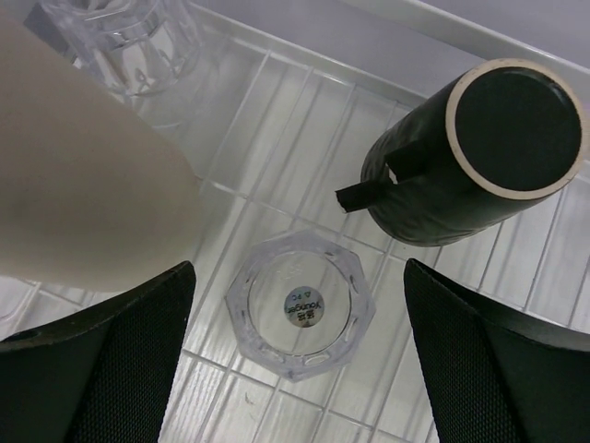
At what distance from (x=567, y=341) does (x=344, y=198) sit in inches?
4.79

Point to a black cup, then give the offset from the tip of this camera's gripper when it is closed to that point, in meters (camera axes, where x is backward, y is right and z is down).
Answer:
(479, 157), offset (0.032, 0.060, -0.040)

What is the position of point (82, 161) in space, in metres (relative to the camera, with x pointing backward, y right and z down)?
(-0.097, -0.059, -0.017)

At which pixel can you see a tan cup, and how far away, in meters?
(83, 185), 0.101 meters

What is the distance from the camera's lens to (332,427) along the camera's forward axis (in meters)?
0.22

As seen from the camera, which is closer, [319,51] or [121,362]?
[121,362]

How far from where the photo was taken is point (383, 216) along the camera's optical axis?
0.585 feet

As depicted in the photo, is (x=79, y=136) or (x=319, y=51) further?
(x=319, y=51)

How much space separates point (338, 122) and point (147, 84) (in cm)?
13.2

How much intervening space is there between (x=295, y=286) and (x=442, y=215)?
4.38 inches

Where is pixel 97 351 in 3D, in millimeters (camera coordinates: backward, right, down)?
(-83, -47, 30)

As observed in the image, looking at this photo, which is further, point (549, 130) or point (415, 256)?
point (415, 256)

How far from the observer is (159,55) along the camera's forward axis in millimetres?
244

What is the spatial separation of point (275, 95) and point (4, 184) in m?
0.19

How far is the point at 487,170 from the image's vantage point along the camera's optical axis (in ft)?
0.38

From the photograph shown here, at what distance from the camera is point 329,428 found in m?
0.22

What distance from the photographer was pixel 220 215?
23.1 cm

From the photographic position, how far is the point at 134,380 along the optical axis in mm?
100

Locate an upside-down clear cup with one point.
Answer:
(300,305)

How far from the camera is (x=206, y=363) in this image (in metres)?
0.22
